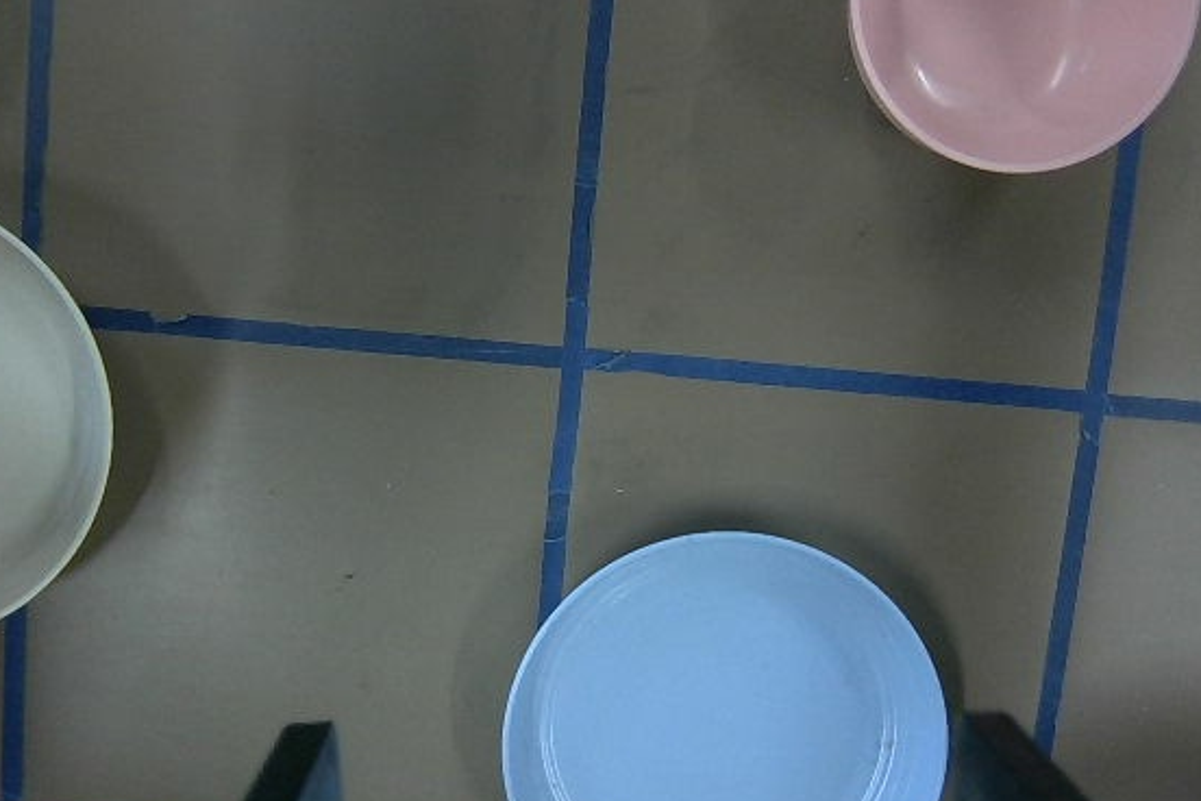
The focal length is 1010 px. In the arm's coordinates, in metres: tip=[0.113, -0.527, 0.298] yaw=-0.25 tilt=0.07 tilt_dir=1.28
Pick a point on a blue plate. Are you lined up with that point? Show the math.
Blue plate: pixel (725, 715)
Spot straight below the gripper: (592, 476)
Offset right in the image ≈ 0.061 m
Offset up in the image ≈ -0.113 m
Image right, in the arm's axes = (cos(yaw), sin(yaw)) = (cos(-0.25), sin(-0.25)) = (0.969, -0.247)
Image up, in the arm's axes = (-sin(yaw), cos(yaw)) = (0.247, 0.969)
Move = offset right · image right + offset up · image up = 0.061 · (0.969, -0.247) + (-0.113) · (0.247, 0.969) = (0.031, -0.125) m
New position = tip + move = (0.113, -0.527) + (0.031, -0.125) = (0.144, -0.652) m
Distance to move = √(0.031² + (-0.125)²) = 0.129 m
Lined up (within 0.02 m)? 0.129 ≥ 0.02, so no
